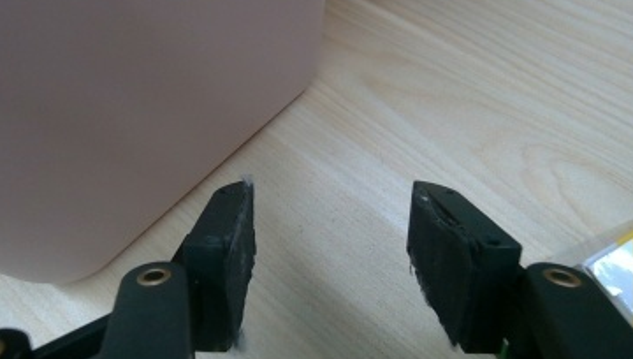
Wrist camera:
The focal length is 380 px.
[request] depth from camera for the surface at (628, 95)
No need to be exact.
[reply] Depth: 19 centimeters.
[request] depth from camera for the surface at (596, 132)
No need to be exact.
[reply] Depth: 18 centimeters.
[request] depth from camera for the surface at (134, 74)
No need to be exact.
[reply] Depth: 9 centimeters.
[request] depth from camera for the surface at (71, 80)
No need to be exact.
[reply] Depth: 8 centimeters.
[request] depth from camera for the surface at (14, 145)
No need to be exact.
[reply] Depth: 8 centimeters.
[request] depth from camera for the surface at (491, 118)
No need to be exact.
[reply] Depth: 18 centimeters.
